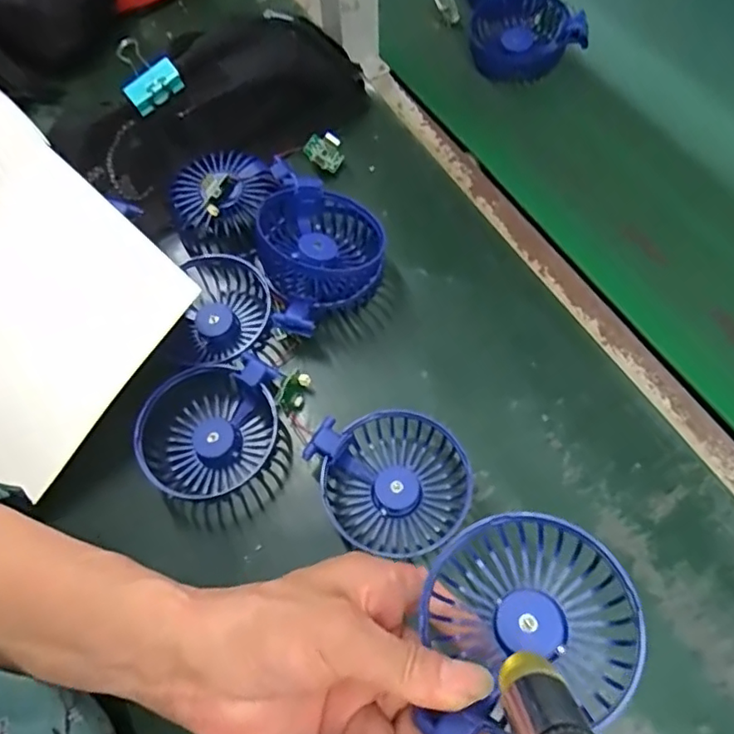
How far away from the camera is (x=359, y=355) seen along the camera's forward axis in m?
0.427

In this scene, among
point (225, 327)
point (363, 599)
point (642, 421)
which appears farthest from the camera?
point (225, 327)

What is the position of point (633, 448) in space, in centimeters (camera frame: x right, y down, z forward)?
(17.2, 5.3, 37.3)

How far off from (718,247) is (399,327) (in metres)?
0.510

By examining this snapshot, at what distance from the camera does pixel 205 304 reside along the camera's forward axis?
432 mm

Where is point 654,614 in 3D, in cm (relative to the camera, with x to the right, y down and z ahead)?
(16.6, 14.3, 33.1)

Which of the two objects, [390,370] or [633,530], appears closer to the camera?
[633,530]

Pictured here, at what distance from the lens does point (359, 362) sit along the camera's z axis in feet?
1.391

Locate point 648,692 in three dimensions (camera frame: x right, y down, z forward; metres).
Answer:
(0.156, 0.180, 0.315)

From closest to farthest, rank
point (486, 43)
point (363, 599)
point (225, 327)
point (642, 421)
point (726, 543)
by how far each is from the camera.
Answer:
point (363, 599) → point (726, 543) → point (642, 421) → point (225, 327) → point (486, 43)

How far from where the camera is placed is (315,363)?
0.423 m

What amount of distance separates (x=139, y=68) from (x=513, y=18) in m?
0.345

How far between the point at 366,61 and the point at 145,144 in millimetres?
212

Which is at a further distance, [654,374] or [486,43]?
[486,43]

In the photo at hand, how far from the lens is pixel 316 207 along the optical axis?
432 mm

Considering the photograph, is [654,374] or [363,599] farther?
[654,374]

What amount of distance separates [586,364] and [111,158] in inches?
15.31

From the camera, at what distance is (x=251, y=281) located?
450 millimetres

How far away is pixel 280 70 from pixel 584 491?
403 millimetres

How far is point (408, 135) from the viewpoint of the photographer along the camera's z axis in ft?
1.661

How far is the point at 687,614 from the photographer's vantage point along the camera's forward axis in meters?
0.330

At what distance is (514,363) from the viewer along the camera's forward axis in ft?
1.337

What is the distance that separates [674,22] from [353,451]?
91.2 centimetres
